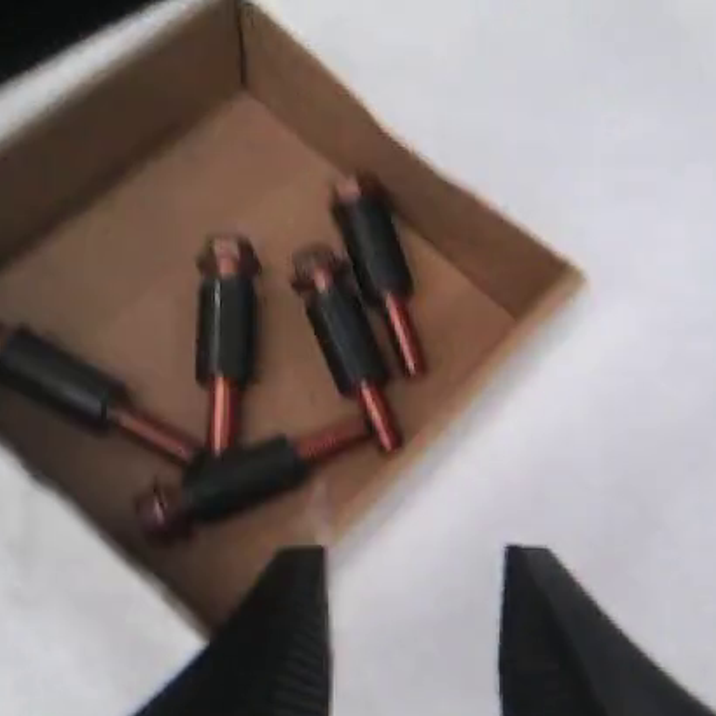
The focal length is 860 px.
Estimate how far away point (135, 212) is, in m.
0.339
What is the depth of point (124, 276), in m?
0.329
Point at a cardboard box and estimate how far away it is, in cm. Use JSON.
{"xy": [68, 234], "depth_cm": 33.3}
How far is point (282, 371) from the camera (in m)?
0.322
